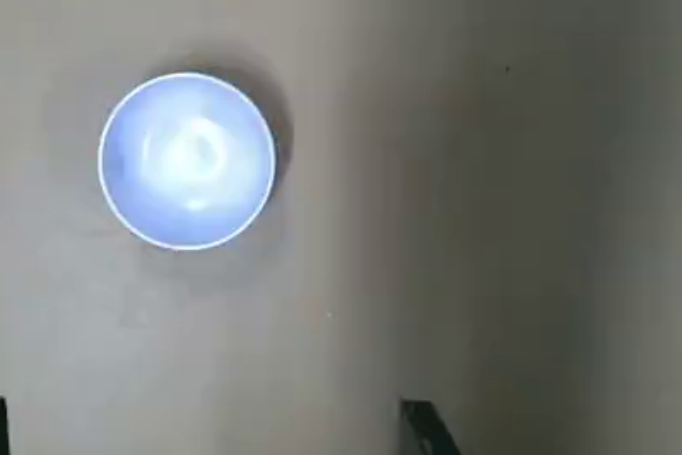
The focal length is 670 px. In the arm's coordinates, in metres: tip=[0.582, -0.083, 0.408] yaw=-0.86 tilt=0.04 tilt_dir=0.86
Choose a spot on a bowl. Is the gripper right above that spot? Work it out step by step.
Bowl: at (188, 159)
Spot straight below the gripper: (242, 221)
Error right in the image ≈ -0.045 m
Error up in the image ≈ 0.048 m
Image right, in the arm's axes = (cos(yaw), sin(yaw)) = (cos(-0.86), sin(-0.86)) = (0.652, -0.758)
Image up, in the arm's axes = (-sin(yaw), cos(yaw)) = (0.758, 0.652)
Move = error right · image right + error up · image up = -0.045 · (0.652, -0.758) + 0.048 · (0.758, 0.652) = (0.007, 0.065) m
Target = tip + move = (0.582, -0.083) + (0.007, 0.065) = (0.589, -0.018) m
Distance to move = √(0.007² + 0.065²) = 0.065 m
Lined up (within 0.02 m)? 0.065 ≥ 0.02, so no
